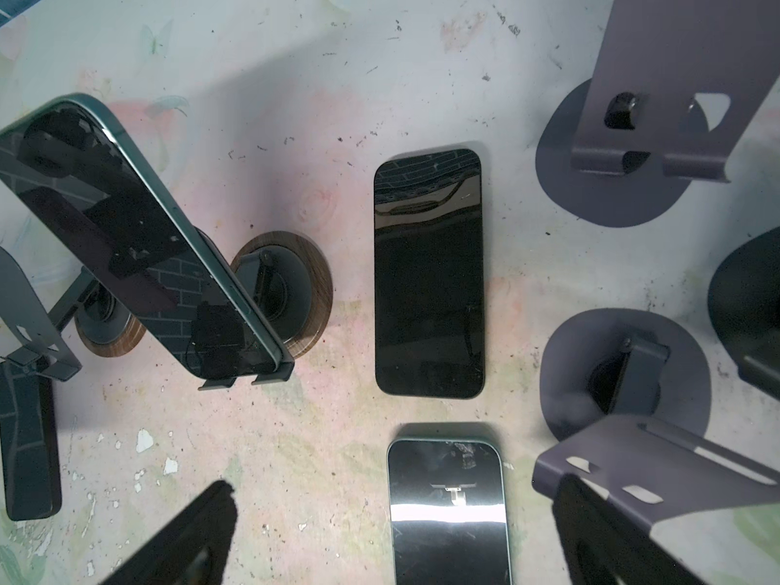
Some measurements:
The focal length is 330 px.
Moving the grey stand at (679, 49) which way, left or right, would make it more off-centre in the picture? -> right
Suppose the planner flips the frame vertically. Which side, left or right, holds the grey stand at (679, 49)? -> right
